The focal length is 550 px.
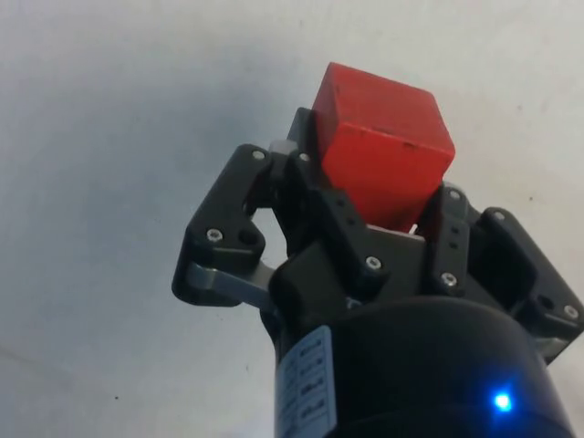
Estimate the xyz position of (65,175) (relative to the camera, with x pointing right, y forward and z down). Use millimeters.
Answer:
(-162, 396, -38)

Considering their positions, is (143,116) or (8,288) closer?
(143,116)

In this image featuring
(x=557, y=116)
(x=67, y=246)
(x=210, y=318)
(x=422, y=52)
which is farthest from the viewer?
(x=210, y=318)

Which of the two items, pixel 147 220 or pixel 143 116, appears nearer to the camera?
pixel 143 116

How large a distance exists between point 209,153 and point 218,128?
0.068 ft

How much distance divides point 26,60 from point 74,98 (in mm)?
34

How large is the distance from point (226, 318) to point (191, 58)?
22.8 cm

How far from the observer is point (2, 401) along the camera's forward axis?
0.532 metres

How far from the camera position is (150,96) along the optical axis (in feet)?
1.195

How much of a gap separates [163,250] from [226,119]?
12.4 cm

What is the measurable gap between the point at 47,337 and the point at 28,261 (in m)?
0.084

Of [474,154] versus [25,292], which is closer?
[474,154]

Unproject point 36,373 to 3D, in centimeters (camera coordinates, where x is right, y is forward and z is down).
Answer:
(-23.6, 51.2, 13.2)

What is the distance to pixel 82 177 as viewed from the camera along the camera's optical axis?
397 mm

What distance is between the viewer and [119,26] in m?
0.338

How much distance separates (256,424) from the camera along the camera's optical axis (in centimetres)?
56.6

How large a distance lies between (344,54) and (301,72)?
0.029 m

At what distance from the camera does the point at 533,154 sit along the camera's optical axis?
1.326 feet

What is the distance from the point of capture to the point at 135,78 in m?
0.357

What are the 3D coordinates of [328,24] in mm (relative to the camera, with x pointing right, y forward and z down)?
(22, 343, -126)

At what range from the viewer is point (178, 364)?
1.688 ft

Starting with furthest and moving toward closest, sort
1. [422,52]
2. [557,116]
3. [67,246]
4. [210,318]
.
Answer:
[210,318], [67,246], [557,116], [422,52]

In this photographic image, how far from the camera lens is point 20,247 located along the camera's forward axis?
430 millimetres
